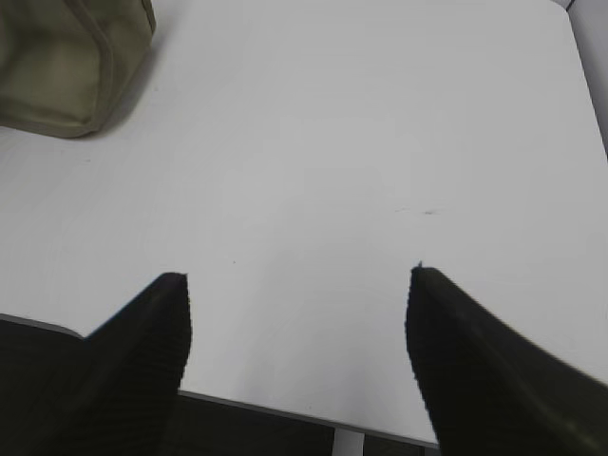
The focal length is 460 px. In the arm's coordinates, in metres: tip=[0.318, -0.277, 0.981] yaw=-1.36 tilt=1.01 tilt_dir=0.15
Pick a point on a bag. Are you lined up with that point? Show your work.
Bag: at (66, 66)
Going straight down, the gripper lands at: (266, 433)
Gap right in the picture ≈ -0.172 m
Gap up in the picture ≈ 0.270 m
Picture right, in the arm's axes = (cos(yaw), sin(yaw)) = (cos(-1.36), sin(-1.36)) = (0.209, -0.978)
Picture up, in the arm's axes = (-sin(yaw), cos(yaw)) = (0.978, 0.209)
Move = gap right × picture right + gap up × picture up = -0.172 × (0.209, -0.978) + 0.270 × (0.978, 0.209) = (0.228, 0.225) m
Target = tip + move = (0.318, -0.277) + (0.228, 0.225) = (0.546, -0.052) m
Distance to move = √(0.228² + 0.225²) = 0.320 m
Lined up (within 0.02 m)? 0.320 ≥ 0.02, so no
